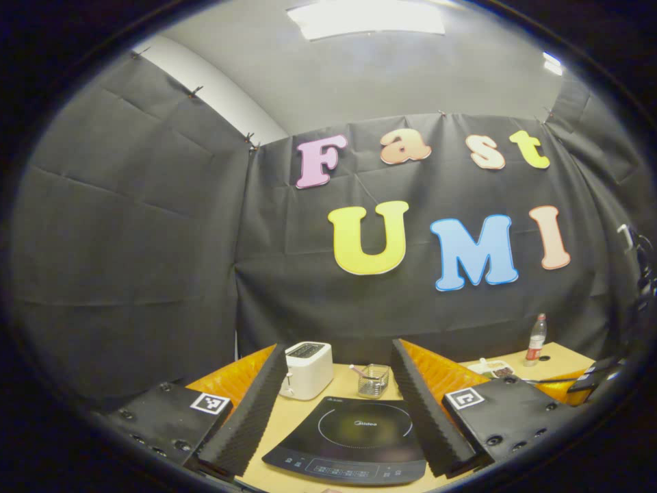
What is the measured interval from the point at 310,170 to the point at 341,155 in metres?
0.193

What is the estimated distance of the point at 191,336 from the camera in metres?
0.745

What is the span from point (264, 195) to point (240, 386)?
4.054 ft

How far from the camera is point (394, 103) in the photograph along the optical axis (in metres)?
2.162

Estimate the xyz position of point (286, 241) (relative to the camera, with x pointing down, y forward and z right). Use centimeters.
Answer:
(-2.9, 105.6, -20.6)

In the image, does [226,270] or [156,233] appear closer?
[156,233]

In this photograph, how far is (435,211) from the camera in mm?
853

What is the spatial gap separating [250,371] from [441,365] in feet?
0.369

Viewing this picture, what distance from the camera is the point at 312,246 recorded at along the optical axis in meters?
1.003

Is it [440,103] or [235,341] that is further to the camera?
[440,103]

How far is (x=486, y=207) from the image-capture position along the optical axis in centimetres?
77.1

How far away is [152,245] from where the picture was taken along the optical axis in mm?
679

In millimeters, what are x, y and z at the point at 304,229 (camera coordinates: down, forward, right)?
(-92, 1042, -117)

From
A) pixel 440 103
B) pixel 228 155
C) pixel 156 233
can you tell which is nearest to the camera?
pixel 156 233

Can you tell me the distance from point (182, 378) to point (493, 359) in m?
1.311

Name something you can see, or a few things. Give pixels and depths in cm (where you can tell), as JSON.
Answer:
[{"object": "cooktop", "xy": [351, 441]}, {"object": "toaster", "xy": [305, 370], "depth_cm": 53.8}]

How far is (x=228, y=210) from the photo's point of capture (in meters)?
1.113

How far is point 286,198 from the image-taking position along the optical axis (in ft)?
3.735
